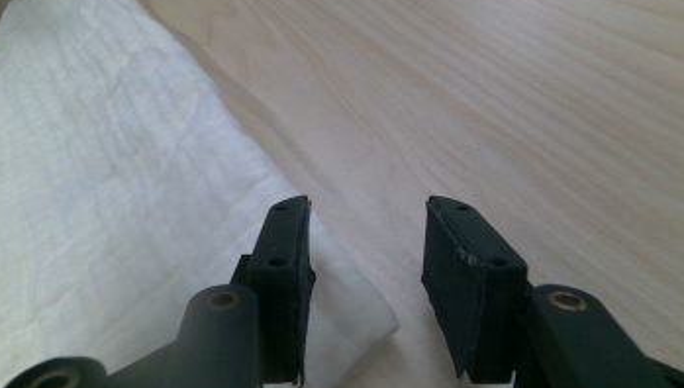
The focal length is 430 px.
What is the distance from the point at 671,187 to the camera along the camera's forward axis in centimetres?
12.6

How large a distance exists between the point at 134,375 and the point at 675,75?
0.179 meters

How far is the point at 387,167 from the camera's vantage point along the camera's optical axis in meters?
0.149

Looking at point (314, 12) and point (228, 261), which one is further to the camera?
point (314, 12)

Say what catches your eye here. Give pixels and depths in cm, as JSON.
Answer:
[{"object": "white towel", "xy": [63, 196], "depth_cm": 16.5}]

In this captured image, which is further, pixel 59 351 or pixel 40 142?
pixel 40 142

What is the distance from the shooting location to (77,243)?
0.151m

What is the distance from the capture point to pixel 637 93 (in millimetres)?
146

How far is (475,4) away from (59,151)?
189 millimetres

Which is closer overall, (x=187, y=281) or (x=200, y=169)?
(x=187, y=281)

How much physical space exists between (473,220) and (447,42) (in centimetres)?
11.3

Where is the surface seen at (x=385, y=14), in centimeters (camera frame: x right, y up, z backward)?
(1.9, 8.0, -19.4)

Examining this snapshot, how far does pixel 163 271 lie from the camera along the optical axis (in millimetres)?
137

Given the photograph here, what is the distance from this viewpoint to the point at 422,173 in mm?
145

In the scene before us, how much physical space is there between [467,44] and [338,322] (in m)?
0.128

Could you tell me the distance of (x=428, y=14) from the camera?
0.616 ft

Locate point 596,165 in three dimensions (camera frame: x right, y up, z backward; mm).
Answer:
(79, 9, -134)

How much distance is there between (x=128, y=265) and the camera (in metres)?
0.140
